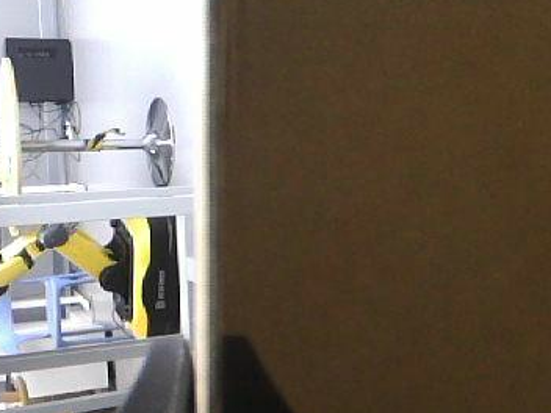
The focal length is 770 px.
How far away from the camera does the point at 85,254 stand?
11.779 feet

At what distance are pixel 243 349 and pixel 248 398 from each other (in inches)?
0.63

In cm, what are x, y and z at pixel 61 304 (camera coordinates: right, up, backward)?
(-152.3, -70.2, -542.3)

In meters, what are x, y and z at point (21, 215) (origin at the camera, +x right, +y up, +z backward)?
(-0.576, -0.020, -1.710)

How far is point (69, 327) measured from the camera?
5207 mm

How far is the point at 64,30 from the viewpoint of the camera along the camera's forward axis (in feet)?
18.513

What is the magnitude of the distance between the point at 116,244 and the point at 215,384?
3.646 m

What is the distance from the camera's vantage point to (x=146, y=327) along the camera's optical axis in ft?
11.345

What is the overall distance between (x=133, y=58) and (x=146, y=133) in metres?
0.496

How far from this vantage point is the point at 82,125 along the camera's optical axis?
5296 millimetres

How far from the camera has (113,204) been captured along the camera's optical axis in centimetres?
183.3

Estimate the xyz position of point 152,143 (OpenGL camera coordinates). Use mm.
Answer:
(-618, 320, -3852)

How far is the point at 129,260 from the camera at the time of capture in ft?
11.891

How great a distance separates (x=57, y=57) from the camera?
5603 mm

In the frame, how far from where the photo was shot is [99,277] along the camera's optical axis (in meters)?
3.633
